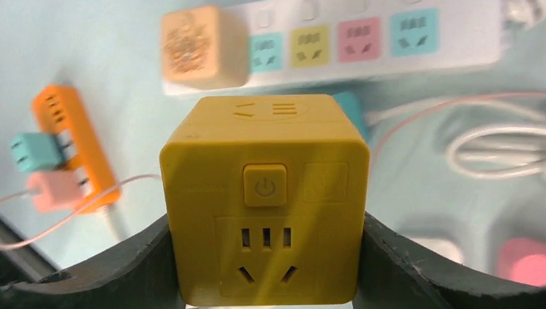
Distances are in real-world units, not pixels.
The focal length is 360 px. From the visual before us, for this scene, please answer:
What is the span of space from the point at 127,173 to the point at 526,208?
39.8 cm

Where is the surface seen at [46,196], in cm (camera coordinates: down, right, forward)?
(4.4, -23.7, 36.9)

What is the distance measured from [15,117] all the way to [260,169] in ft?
1.765

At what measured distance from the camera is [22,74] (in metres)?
0.489

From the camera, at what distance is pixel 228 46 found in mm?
291

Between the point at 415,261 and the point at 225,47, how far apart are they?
9.47 inches

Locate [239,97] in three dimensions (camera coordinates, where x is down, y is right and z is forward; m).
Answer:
(-0.023, -0.013, 0.145)

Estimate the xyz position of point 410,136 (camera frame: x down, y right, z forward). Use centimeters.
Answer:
(-1.5, 11.8, 30.8)

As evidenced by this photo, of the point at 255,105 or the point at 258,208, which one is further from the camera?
the point at 255,105

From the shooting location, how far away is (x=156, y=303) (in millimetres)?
93

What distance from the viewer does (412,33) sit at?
0.281 m

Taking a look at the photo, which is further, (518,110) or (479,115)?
(479,115)

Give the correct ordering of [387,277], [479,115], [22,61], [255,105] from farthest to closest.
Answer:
[22,61] → [479,115] → [255,105] → [387,277]

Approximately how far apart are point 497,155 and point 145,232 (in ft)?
0.795

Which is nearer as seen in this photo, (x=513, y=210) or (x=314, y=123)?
(x=314, y=123)

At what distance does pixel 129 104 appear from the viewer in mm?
420

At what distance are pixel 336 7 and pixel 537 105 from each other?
174 millimetres

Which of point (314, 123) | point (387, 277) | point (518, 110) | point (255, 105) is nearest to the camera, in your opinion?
point (387, 277)

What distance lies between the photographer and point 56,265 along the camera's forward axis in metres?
0.466

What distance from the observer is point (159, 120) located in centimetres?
40.4

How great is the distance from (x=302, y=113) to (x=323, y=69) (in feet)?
0.637

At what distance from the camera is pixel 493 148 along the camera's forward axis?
25.2 cm

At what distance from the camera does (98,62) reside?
438 mm
